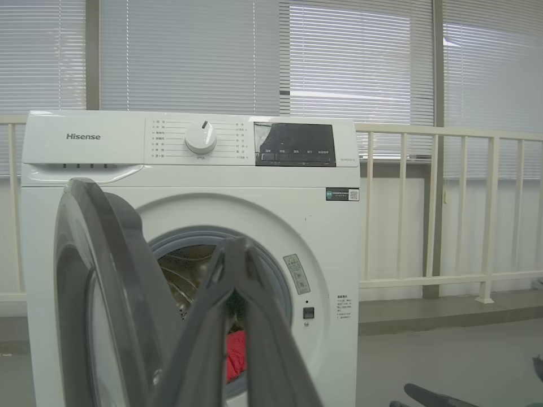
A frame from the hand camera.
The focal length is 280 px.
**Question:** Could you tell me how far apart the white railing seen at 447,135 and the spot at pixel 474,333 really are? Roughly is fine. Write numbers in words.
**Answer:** one hundred centimetres

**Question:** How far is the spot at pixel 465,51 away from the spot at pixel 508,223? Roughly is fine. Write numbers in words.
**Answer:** one hundred two centimetres

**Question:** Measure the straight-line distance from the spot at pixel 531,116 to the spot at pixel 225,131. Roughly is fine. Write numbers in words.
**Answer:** two hundred eight centimetres

